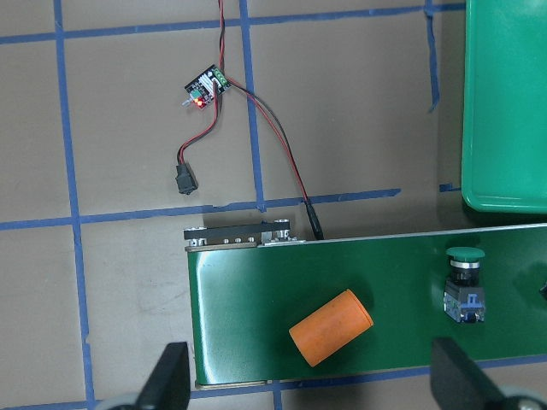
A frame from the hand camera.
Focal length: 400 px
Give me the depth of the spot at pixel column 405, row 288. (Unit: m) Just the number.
0.451
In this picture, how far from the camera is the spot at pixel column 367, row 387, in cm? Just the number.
52.5
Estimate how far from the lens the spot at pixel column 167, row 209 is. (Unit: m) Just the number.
0.516
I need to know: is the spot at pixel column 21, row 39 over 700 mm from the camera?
no
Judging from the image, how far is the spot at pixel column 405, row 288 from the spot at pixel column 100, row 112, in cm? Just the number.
43.8
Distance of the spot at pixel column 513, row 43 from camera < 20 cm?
no
